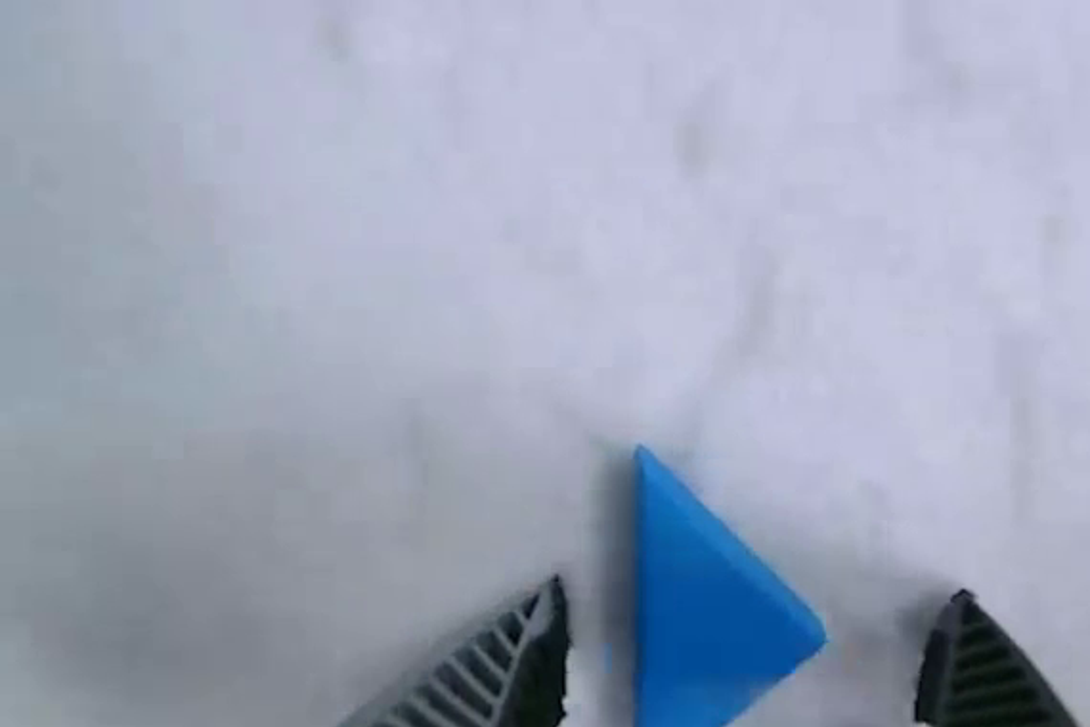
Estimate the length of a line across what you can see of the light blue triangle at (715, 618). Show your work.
True size ~ 2.4 cm
Edges: (633, 618), (819, 618)
Size in pixels = 819 - 633 = 186 px
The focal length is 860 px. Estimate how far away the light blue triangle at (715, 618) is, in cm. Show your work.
Depth = focal length * true size / size in pixels = 860 * 2.4 / 186 = 11.1 cm
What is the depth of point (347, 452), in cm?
11.3
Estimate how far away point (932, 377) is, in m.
0.112
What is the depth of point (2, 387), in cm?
11.1
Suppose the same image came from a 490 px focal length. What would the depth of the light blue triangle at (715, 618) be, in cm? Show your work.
Depth = focal length * true size / size in pixels = 490 * 2.4 / 186 = 6.3 cm
